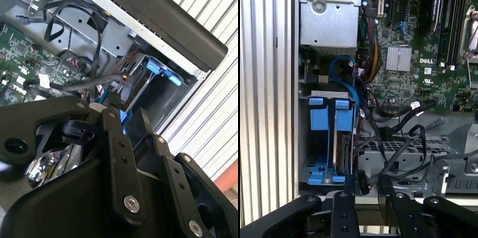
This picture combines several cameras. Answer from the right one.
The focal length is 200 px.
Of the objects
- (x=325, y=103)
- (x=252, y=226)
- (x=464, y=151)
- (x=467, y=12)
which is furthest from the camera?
(x=467, y=12)

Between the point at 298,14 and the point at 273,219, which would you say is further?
the point at 298,14

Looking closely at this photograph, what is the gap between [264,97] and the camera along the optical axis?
1.257 ft

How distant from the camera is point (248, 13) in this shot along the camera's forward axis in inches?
13.91

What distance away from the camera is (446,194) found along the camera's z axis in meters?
0.343

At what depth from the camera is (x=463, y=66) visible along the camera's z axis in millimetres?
379

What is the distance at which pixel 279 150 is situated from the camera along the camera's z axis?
1.334 feet

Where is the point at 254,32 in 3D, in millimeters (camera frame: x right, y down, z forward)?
(-197, -164, 360)

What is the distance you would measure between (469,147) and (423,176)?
90 millimetres

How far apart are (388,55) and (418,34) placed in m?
0.068

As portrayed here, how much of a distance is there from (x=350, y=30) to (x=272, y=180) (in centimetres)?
35.5

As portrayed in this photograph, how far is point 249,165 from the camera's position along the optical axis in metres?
0.405

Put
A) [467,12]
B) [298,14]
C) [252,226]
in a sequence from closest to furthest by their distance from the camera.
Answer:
[252,226]
[298,14]
[467,12]

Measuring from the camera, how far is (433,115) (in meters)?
0.402

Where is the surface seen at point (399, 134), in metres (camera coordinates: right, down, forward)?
(0.078, 0.031, 0.389)

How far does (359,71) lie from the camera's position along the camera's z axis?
32.3cm

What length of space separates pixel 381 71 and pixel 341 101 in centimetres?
16.0

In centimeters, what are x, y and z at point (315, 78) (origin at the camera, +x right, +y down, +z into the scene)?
(-5.6, -5.1, 24.8)

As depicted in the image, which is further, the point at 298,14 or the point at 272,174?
the point at 272,174

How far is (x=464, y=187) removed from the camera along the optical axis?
0.338m

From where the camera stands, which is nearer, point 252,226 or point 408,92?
point 252,226

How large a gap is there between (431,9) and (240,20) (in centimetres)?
33.3

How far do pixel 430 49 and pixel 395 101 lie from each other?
115mm
